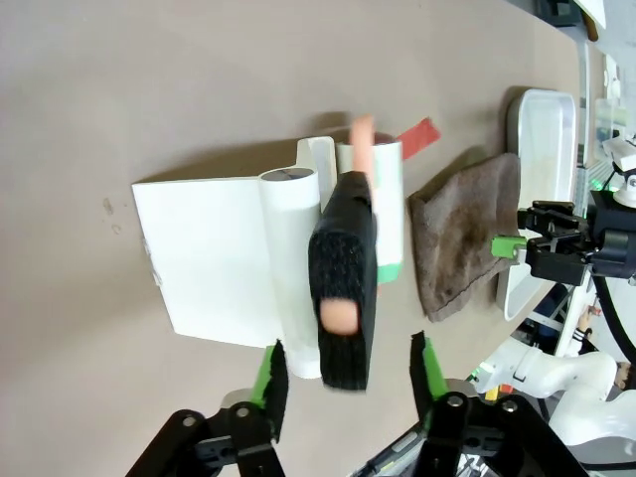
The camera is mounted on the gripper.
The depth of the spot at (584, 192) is 138.2 centimeters.
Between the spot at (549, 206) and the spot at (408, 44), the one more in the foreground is the spot at (408, 44).
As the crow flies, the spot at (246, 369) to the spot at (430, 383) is 19.5 centimeters.
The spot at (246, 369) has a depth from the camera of 27.2 centimeters.
